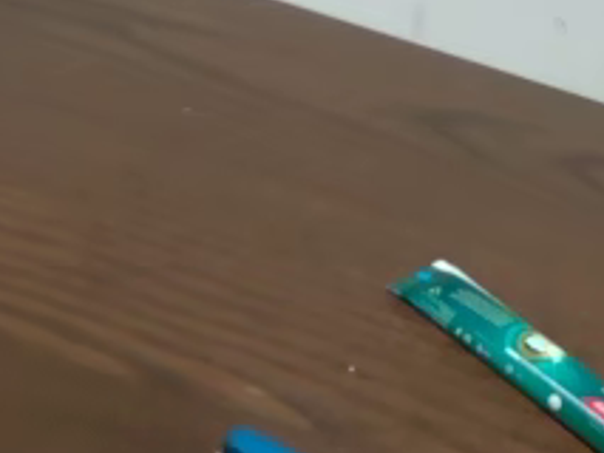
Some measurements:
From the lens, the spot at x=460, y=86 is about 57.3 cm away.
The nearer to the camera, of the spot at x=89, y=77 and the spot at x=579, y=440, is the spot at x=579, y=440.
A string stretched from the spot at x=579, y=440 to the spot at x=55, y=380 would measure 18.9 cm.
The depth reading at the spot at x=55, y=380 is 32.7 cm.
